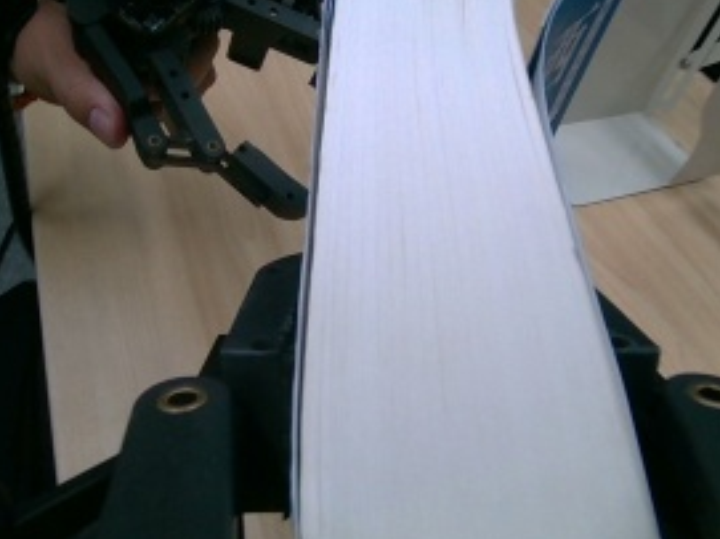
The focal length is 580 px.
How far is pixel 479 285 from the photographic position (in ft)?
0.26

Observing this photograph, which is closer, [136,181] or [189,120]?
[189,120]

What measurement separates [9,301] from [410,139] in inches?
15.22

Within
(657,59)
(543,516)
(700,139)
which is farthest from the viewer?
(657,59)

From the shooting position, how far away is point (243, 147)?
0.766 ft

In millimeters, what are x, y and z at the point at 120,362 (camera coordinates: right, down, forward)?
(-129, 50, 311)

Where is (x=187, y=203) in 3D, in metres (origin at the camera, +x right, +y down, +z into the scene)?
(-0.116, -0.045, 0.386)

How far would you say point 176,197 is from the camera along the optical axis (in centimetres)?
38.9

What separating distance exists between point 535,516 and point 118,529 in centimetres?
4.2

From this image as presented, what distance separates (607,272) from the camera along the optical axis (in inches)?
15.25

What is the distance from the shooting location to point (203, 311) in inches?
13.24

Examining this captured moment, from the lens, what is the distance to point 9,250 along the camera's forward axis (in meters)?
1.13

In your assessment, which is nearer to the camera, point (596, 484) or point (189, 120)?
point (596, 484)

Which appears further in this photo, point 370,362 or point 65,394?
point 65,394

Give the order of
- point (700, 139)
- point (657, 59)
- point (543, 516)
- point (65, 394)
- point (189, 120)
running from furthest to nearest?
point (657, 59) > point (700, 139) > point (65, 394) > point (189, 120) > point (543, 516)

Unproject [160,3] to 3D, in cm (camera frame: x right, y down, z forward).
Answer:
(-7.6, -10.2, 21.8)

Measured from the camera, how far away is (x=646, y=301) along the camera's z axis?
1.234ft

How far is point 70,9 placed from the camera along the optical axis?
21.5 cm

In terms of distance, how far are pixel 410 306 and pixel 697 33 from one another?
1.582 ft

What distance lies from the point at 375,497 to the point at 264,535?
0.23m

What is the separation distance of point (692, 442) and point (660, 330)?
1.110 feet

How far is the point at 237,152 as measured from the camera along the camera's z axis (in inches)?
9.02

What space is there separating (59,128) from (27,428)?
21.1 centimetres
